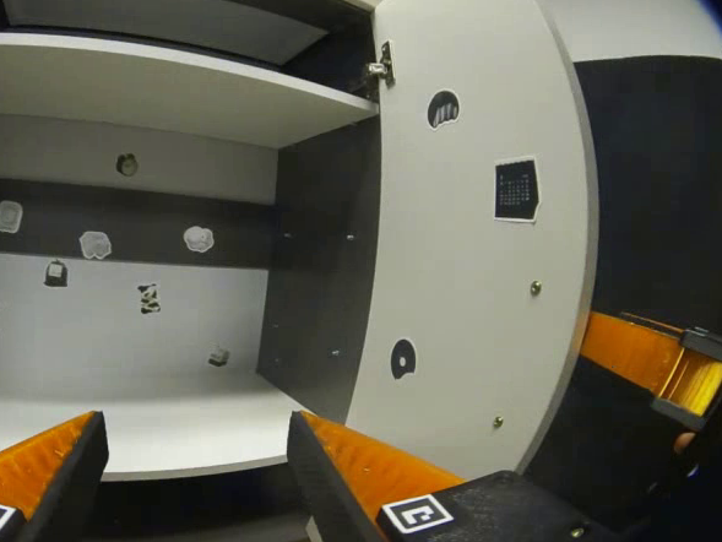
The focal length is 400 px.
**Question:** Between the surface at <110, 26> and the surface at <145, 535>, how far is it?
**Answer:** About 32.7 in.

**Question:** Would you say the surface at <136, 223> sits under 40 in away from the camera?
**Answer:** Yes.

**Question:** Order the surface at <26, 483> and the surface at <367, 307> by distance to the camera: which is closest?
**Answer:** The surface at <26, 483>.

